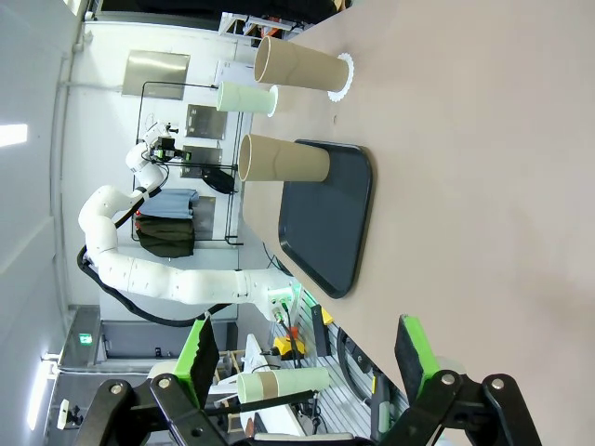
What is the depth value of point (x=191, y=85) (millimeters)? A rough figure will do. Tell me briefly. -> Looks like 3829 millimeters.
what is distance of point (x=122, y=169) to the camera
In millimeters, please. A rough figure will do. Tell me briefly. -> 3796 millimeters.
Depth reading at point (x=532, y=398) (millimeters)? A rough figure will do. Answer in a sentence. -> That's 244 millimeters.
